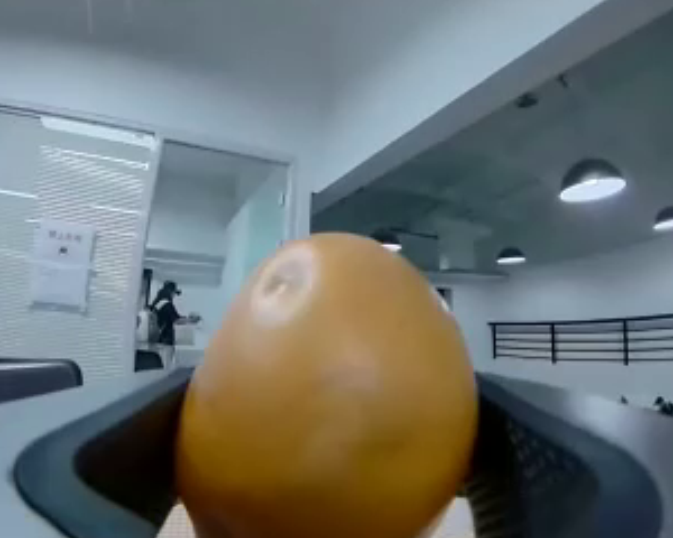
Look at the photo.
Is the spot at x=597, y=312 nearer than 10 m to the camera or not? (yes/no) yes
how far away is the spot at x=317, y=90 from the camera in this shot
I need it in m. 2.45
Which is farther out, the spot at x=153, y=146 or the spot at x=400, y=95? spot at x=153, y=146
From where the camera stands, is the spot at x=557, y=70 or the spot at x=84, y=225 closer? spot at x=557, y=70
